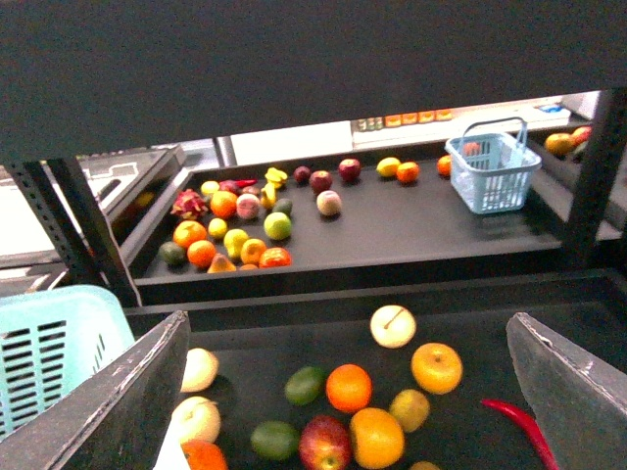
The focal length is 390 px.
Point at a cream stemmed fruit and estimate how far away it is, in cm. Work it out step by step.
Location: (393, 326)
Edge pixels: (369, 326), (415, 326)
Apparent span = 415 − 369 = 46 px
Actual span ≈ 9.6 cm
Depth = focal length × actual span / apparent span = 390 × 9.6 / 46 = 81.4 cm
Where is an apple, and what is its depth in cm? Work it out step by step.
Location: (325, 443)
Edge pixels: (299, 442), (350, 442)
Apparent span = 350 − 299 = 51 px
Actual span ≈ 8.1 cm
Depth = focal length × actual span / apparent span = 390 × 8.1 / 51 = 61.9 cm
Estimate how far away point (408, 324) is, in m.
0.816
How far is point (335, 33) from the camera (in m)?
0.272
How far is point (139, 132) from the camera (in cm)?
30.9
